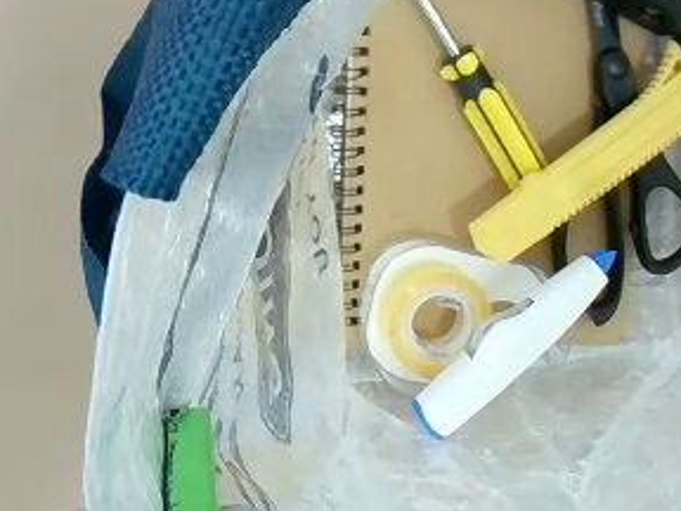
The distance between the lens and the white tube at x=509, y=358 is 35.2 cm.
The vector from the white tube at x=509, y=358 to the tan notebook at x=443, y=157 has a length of 8.8 cm.
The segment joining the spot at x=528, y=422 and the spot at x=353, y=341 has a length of 9.4 cm.
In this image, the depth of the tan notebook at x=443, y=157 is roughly 35.7 cm.
